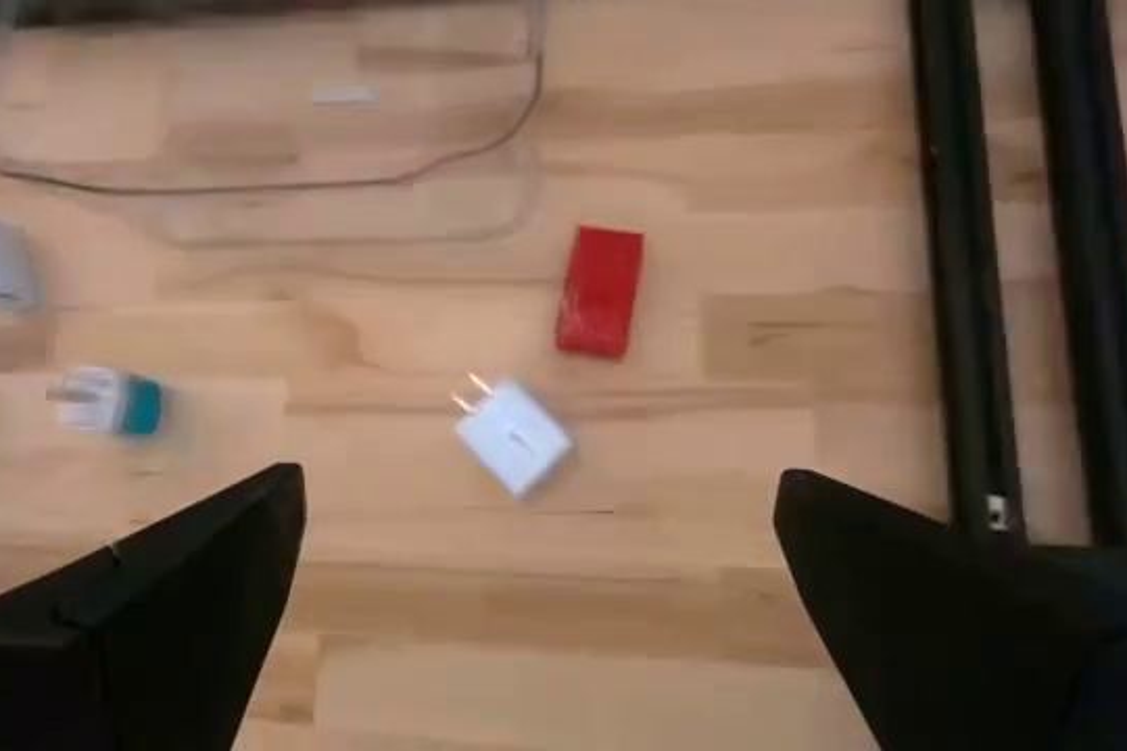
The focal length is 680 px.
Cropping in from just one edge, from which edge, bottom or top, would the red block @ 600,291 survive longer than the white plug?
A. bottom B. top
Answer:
A
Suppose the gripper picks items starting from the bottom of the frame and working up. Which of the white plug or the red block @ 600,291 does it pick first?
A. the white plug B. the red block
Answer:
A
